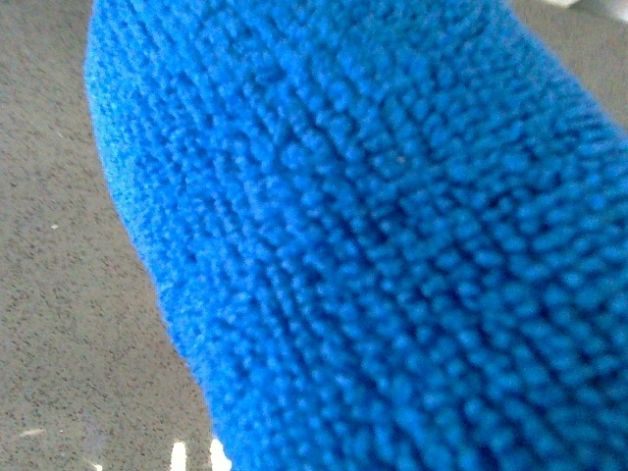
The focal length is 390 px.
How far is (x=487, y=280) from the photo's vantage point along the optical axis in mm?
52

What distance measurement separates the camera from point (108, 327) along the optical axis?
330 millimetres

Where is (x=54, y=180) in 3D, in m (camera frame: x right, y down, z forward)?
(-0.214, -0.050, 0.319)

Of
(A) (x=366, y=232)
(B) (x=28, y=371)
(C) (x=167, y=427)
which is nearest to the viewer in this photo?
(A) (x=366, y=232)

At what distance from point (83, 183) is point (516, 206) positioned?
1.159ft

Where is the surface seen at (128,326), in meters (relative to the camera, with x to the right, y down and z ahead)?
(-0.160, 0.074, 0.334)

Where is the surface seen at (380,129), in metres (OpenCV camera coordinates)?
(0.010, -0.017, 0.061)

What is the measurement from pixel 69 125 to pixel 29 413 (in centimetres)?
23.8

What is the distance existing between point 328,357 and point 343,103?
0.039 m

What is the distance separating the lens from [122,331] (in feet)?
1.093

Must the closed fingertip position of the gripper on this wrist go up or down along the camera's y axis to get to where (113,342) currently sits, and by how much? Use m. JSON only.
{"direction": "down", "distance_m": 0.065}

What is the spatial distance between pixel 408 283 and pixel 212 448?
0.370 meters

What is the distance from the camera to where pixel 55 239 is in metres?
0.319

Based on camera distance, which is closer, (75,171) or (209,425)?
(75,171)

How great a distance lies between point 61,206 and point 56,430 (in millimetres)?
184

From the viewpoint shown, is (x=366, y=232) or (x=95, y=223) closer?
(x=366, y=232)

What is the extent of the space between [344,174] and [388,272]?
0.017 m

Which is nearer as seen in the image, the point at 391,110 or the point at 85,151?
the point at 391,110

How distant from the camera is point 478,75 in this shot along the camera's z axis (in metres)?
0.062

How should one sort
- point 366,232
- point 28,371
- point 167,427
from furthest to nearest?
point 167,427 → point 28,371 → point 366,232

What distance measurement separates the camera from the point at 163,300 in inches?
3.22

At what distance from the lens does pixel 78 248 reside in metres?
0.324

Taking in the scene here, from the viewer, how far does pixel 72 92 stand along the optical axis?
324mm

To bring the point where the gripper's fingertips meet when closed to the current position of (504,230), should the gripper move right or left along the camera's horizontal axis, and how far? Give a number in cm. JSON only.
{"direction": "right", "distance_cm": 1.8}

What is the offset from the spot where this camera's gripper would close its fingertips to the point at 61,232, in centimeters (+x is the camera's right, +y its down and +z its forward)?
(-21.7, -2.9, 22.0)

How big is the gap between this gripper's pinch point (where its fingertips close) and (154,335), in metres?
0.289

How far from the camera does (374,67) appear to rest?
0.063 m
